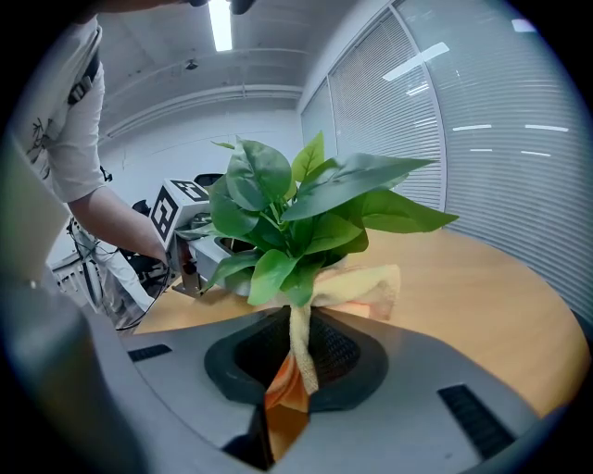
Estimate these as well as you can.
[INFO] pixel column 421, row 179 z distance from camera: 65.8cm.
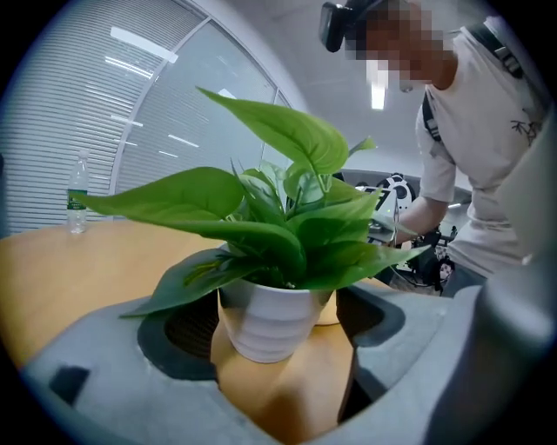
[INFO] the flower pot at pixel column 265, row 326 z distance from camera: 8.4cm.
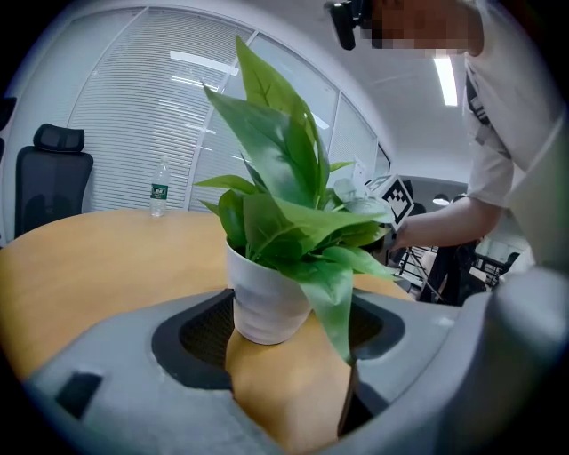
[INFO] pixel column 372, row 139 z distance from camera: 174.6cm.
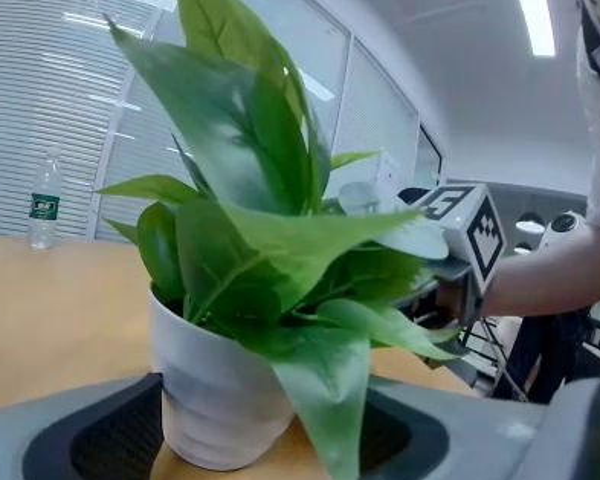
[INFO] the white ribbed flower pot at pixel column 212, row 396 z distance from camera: 8.8cm.
